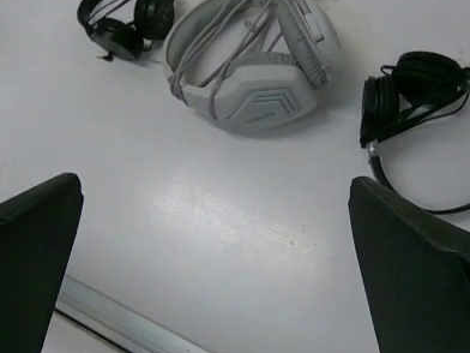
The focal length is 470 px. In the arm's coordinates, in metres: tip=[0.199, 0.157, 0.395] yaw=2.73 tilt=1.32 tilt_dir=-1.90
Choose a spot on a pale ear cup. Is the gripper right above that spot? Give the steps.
Pale ear cup: at (294, 33)
Where the gripper would land: (342, 295)
Offset right in the image ≈ -0.017 m
Offset up in the image ≈ 0.256 m
Image right, in the arm's axes = (cos(yaw), sin(yaw)) = (cos(2.73), sin(2.73)) = (-0.916, 0.400)
Image up, in the arm's axes = (-sin(yaw), cos(yaw)) = (-0.400, -0.916)
Move = offset right × image right + offset up × image up = -0.017 × (-0.916, 0.400) + 0.256 × (-0.400, -0.916) = (-0.087, -0.241) m
Target = tip + move = (0.199, 0.157) + (-0.087, -0.241) = (0.112, -0.084) m
Distance to move = √((-0.087)² + (-0.241)²) = 0.256 m
Lined up (within 0.02 m)? 0.256 ≥ 0.02, so no
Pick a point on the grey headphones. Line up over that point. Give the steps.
Grey headphones: at (261, 87)
Where the gripper would land: (342, 295)
Offset right in the image ≈ -0.057 m
Offset up in the image ≈ 0.203 m
Image right, in the arm's axes = (cos(yaw), sin(yaw)) = (cos(2.73), sin(2.73)) = (-0.916, 0.400)
Image up, in the arm's axes = (-sin(yaw), cos(yaw)) = (-0.400, -0.916)
Move = offset right × image right + offset up × image up = -0.057 × (-0.916, 0.400) + 0.203 × (-0.400, -0.916) = (-0.029, -0.209) m
Target = tip + move = (0.199, 0.157) + (-0.029, -0.209) = (0.170, -0.052) m
Distance to move = √((-0.029)² + (-0.209)²) = 0.211 m
Lined up already (within 0.02 m)? 0.211 ≥ 0.02, so no
